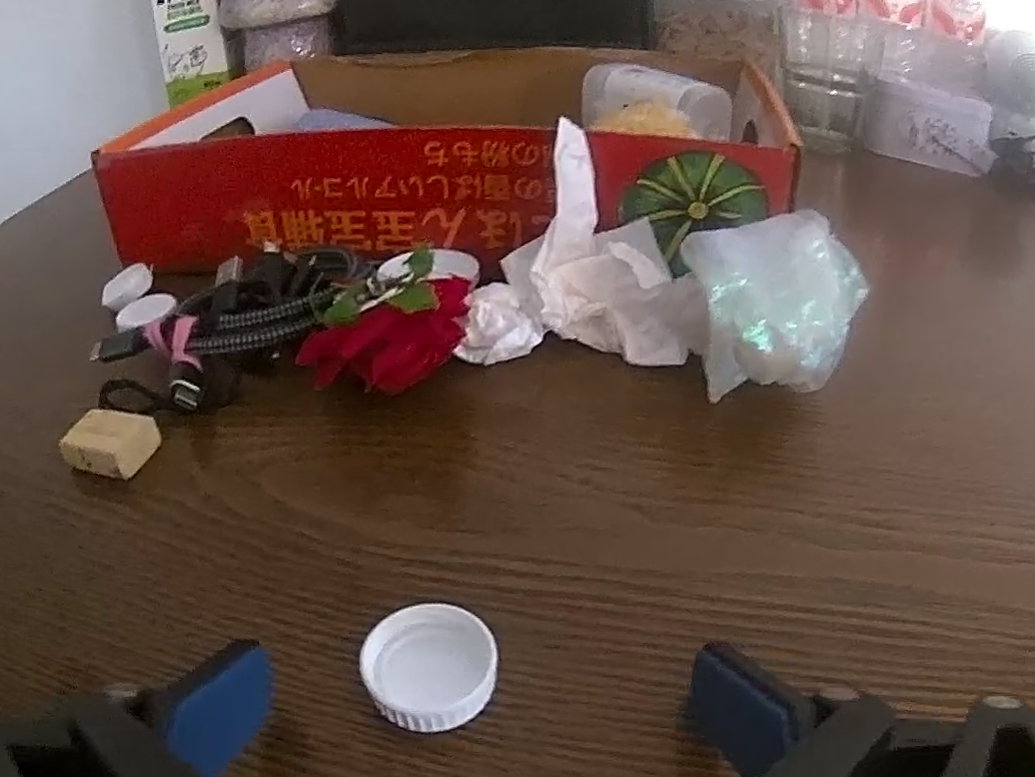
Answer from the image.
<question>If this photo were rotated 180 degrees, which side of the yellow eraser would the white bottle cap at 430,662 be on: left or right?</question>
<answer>left</answer>
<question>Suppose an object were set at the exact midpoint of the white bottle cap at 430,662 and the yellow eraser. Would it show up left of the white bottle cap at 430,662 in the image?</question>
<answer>yes</answer>
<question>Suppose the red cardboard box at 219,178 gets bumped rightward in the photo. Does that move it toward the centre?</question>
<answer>yes</answer>
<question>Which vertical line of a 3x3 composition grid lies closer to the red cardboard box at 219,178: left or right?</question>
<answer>left</answer>
